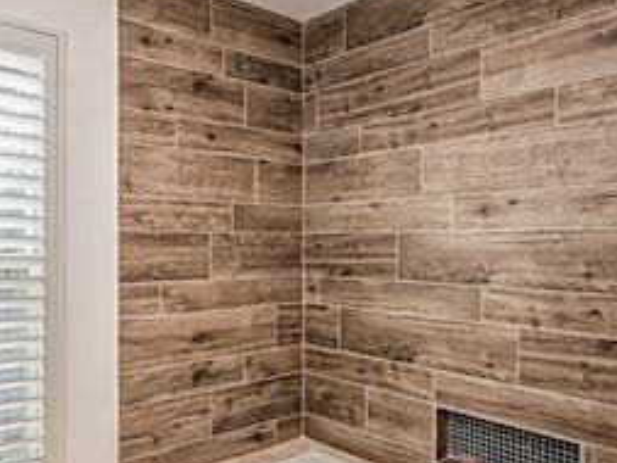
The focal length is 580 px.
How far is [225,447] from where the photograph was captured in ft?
8.98

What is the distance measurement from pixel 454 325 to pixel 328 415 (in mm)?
894

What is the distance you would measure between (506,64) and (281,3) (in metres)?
1.16

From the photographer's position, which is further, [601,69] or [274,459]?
[274,459]

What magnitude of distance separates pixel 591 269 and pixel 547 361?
1.21ft

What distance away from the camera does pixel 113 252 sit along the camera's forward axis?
7.88ft

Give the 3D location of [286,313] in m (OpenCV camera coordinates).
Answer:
(-0.14, 0.45, 3.06)

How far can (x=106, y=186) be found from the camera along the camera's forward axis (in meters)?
2.39

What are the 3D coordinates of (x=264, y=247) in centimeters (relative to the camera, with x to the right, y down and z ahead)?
(-25, 10, 297)

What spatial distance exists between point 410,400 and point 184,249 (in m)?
1.23

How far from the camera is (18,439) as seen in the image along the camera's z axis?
2.03 meters

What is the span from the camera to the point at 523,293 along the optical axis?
92.1 inches

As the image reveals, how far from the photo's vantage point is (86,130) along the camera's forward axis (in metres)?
2.34

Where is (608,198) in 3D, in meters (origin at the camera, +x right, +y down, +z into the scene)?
(0.99, -0.09, 2.16)

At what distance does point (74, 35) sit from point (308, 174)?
52.9 inches

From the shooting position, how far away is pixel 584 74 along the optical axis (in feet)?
7.40

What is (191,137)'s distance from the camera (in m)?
2.70

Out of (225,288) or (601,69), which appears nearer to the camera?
(601,69)

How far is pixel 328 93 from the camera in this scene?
10.2 feet

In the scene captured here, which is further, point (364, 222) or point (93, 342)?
point (364, 222)

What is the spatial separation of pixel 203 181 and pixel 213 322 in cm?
67
